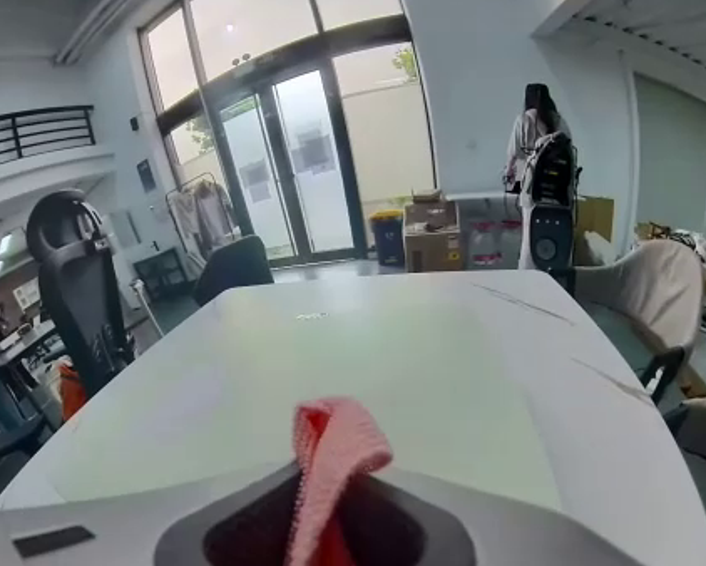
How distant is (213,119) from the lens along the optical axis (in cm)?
291.4

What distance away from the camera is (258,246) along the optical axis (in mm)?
1146

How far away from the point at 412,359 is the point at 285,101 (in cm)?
356.3

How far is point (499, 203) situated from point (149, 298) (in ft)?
17.041

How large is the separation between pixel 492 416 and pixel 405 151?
3.173 meters

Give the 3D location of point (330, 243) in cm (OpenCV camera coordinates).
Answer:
(-30.1, -54.1, 347.5)

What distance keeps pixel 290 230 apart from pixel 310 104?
160.8cm

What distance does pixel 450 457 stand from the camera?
154mm

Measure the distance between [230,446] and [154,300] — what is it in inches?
185.36

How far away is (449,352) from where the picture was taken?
26.7 centimetres

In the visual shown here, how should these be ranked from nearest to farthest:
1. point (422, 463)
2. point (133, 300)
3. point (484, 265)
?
point (422, 463), point (484, 265), point (133, 300)

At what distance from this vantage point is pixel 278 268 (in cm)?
372.8

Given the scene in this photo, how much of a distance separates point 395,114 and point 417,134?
32.9 centimetres

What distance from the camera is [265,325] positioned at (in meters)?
0.382

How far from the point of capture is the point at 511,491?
121 millimetres

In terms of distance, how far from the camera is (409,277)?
1.561ft

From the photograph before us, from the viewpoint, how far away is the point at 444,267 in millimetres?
2232

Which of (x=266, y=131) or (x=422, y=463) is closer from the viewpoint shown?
(x=422, y=463)

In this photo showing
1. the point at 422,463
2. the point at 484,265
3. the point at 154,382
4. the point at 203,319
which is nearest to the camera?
the point at 422,463

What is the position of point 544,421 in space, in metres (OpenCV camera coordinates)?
(0.165, 0.106, 0.167)

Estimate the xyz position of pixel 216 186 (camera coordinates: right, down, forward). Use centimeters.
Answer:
(-172.7, -131.9, 300.0)

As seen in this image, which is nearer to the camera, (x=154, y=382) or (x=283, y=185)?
(x=154, y=382)
